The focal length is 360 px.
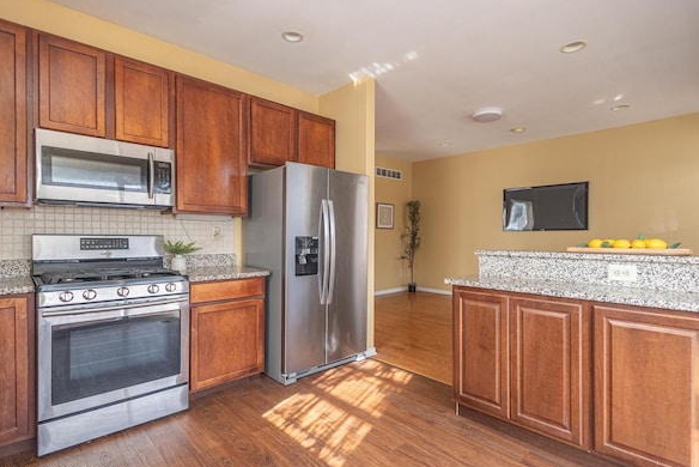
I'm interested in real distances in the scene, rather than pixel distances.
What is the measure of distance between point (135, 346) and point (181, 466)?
0.80 meters

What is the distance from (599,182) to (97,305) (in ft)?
20.0

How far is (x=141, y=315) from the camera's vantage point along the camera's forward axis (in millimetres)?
2269

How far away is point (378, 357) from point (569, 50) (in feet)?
10.5

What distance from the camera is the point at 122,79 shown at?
2493 millimetres

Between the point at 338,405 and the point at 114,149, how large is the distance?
2331 mm

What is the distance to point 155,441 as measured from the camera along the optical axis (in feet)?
6.83

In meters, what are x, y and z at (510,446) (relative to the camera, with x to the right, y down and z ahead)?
(0.92, 1.22, 2.00)

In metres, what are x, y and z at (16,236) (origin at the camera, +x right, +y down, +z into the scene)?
(-2.14, 0.02, 2.35)

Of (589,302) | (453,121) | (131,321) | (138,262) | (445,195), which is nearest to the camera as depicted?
(589,302)

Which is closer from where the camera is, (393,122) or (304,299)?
(304,299)

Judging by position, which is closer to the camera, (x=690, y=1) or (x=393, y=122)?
(x=690, y=1)

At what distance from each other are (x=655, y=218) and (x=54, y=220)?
21.3 ft

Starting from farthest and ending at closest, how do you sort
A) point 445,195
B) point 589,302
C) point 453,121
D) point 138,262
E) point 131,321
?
point 445,195, point 453,121, point 138,262, point 131,321, point 589,302

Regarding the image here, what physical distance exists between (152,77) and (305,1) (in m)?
1.21

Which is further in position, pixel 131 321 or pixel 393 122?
pixel 393 122

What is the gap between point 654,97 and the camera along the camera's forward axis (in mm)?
3947

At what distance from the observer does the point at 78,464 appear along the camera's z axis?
1874 millimetres

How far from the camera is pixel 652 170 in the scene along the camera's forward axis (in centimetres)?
472

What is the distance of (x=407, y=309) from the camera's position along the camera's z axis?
5.66 m

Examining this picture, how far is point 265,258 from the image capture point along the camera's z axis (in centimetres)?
306

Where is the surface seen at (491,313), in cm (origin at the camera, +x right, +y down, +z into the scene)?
(85, 48, 211)

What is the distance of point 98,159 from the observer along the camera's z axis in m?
2.39
